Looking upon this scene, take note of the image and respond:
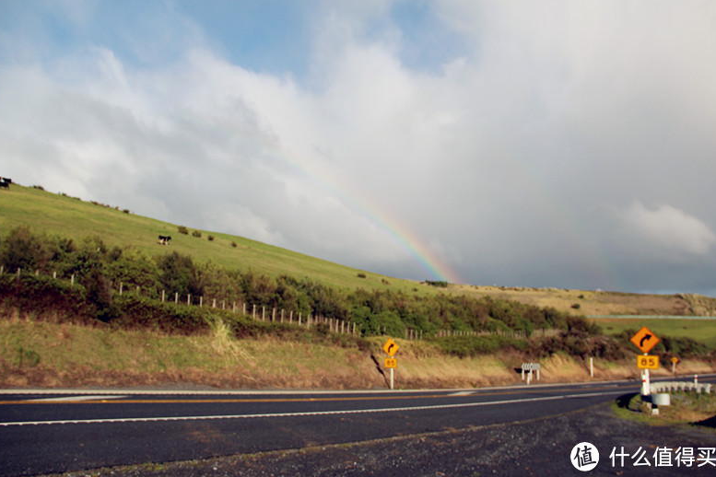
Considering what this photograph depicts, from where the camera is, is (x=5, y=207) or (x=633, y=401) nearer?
(x=633, y=401)

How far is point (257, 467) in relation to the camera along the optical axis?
7644 mm

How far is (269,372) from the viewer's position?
2624 centimetres

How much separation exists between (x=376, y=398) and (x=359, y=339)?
43.3 ft

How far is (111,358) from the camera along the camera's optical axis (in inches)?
852

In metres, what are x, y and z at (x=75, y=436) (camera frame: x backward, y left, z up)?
(-8.79, 5.30, -3.71)

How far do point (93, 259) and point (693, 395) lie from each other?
37.3 m

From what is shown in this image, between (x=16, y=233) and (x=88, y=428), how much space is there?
88.4ft

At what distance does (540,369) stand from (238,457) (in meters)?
46.4

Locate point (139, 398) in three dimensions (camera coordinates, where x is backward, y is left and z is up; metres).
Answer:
(-15.23, 7.10, -5.20)

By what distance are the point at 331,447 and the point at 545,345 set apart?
48.9m

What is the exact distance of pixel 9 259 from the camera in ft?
91.5

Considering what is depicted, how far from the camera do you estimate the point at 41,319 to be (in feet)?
72.4

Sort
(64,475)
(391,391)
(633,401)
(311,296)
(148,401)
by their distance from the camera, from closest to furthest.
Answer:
1. (64,475)
2. (148,401)
3. (633,401)
4. (391,391)
5. (311,296)

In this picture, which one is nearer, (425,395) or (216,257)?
(425,395)

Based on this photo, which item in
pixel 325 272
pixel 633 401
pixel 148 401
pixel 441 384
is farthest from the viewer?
pixel 325 272

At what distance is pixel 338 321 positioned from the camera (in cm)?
4141

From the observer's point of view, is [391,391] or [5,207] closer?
[391,391]

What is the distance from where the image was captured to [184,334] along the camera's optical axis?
2608cm

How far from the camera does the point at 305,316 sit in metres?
38.6

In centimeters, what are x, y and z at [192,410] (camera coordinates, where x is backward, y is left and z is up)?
(-1322, 468, -485)

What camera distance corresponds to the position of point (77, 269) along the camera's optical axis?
102 ft

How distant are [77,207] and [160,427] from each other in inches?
2465
